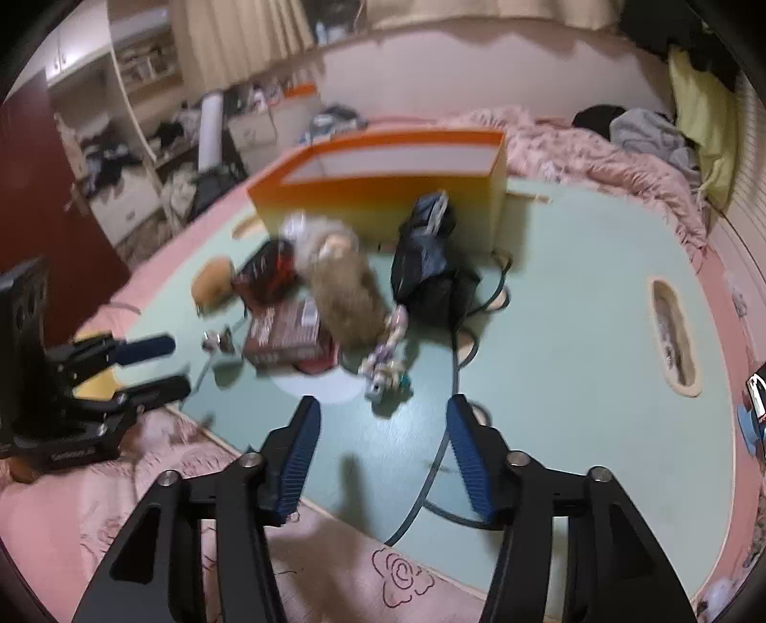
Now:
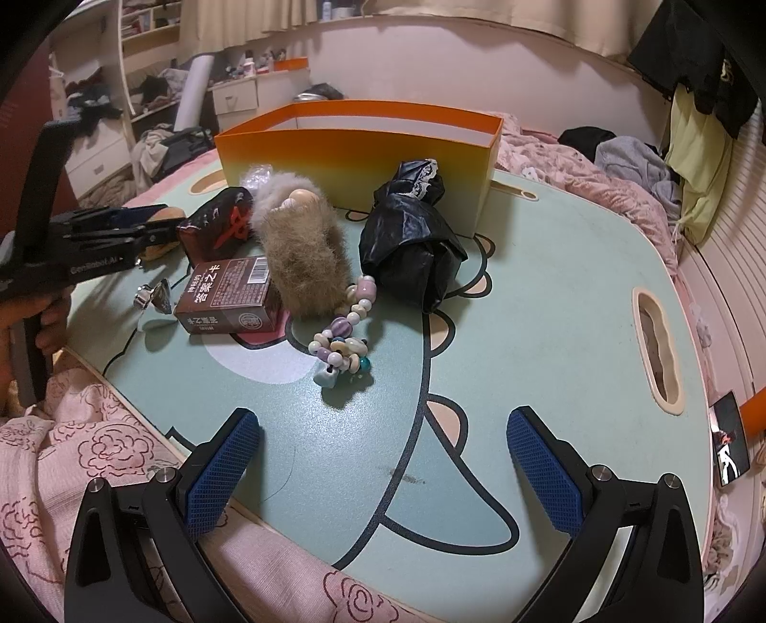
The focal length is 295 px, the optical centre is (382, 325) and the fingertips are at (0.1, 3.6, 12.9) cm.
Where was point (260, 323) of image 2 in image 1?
[316, 355]
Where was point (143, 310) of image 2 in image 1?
[211, 354]
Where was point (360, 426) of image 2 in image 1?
[403, 431]
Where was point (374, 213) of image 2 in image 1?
[399, 251]
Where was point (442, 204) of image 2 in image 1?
[456, 232]
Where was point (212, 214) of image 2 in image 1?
[261, 267]
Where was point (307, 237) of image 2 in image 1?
[346, 283]
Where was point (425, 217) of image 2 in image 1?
[441, 251]
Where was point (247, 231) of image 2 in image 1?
[293, 276]
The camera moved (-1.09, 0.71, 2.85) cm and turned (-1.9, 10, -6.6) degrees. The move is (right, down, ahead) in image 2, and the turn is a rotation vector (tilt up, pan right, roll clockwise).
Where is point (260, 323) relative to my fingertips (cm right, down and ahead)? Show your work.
Same point in image 1: (316, 355)
Lens distortion: too large to triangulate
Depth by eye: about 13.9 cm
Right of the camera: about -6.1 cm
Down from the camera: about -0.1 cm
From the fingertips = (right, down, depth) - fingertips = (-6.1, -0.1, 13.9) - (0.1, 3.6, 12.9) = (-6.2, -3.7, 1.0) cm
Would closing now pinch that exact spot? no
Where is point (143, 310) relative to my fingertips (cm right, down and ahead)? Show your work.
Same point in image 1: (211, 354)
Lens distortion: too large to triangulate
Depth by eye: about 13.0 cm
Right of the camera: about -14.0 cm
Down from the camera: about -0.8 cm
From the fingertips = (right, down, depth) - fingertips = (-14.0, -0.8, 13.0) - (0.1, 3.6, 12.9) = (-14.1, -4.4, 0.1) cm
Would closing now pinch that exact spot? no
